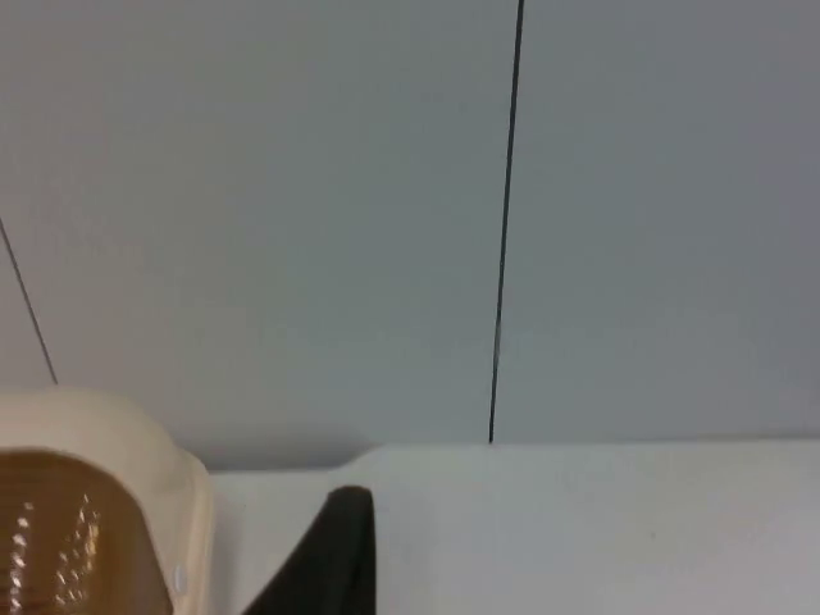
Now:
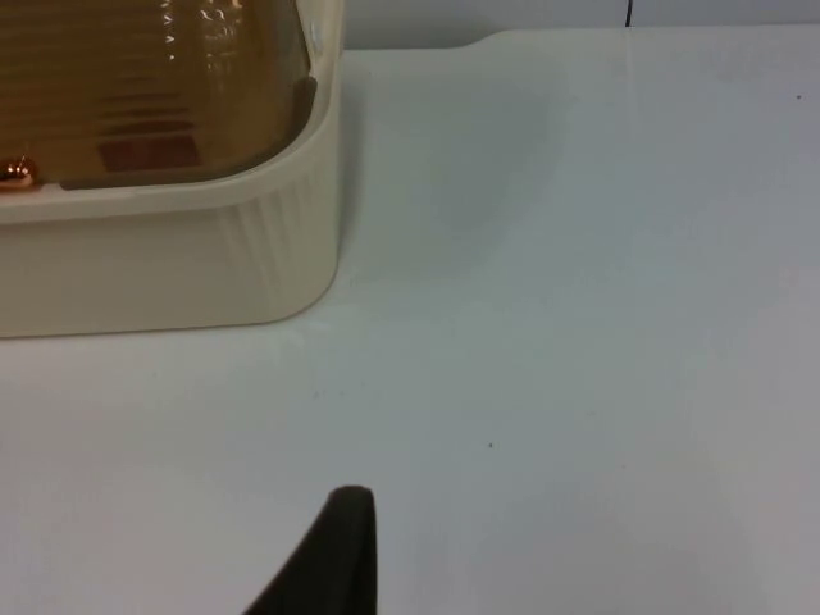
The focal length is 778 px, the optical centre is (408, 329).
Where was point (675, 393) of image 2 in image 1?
out of view
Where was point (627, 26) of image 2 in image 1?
[490, 443]
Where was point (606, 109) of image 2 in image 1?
[478, 548]
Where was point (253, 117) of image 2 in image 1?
out of view
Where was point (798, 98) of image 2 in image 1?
[653, 531]
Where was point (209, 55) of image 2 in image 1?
out of view
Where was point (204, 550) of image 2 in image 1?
out of view
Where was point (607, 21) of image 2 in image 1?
[474, 434]
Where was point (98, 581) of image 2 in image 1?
out of view
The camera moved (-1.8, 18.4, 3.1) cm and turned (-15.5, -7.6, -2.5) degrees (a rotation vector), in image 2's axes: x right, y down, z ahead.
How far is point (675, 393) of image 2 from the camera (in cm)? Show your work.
Same point in image 1: out of view, so can't triangulate
Depth ≈ 44.9 cm
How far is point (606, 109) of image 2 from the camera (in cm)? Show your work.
Same point in image 1: (478, 548)
Lens distortion: small
Without the rotation = (478, 548) rotated by (15.5, 7.6, 2.5) degrees = (575, 339)
Shift in y = 339 − 109 = 230 px
Pixels from centre = 339 − 329 = 10 px
Depth = (focal length × move down − pixels from centre × move ahead) / shift = (778 × 18.4 − 10 × 3.1) / 230 = (14315.2 − 31) / 230 = 14284.2 / 230 = 62.1 cm
